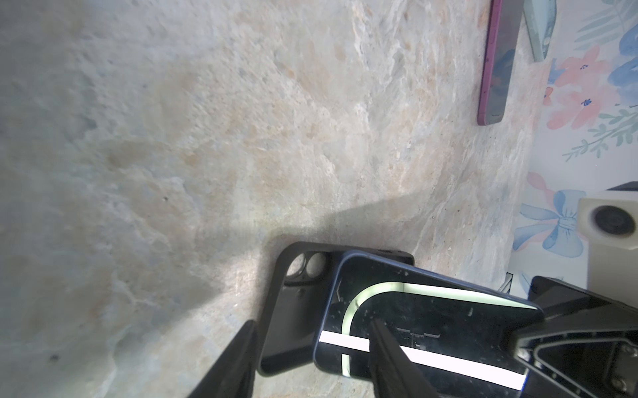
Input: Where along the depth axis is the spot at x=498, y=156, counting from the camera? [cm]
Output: 34.0 centimeters.
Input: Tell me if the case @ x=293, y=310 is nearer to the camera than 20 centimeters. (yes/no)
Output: Yes.
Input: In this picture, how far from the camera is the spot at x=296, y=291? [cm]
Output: 13.5 centimeters.
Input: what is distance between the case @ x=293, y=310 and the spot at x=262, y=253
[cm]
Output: 4.3 centimeters.
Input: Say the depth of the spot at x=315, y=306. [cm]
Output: 14.7 centimeters.
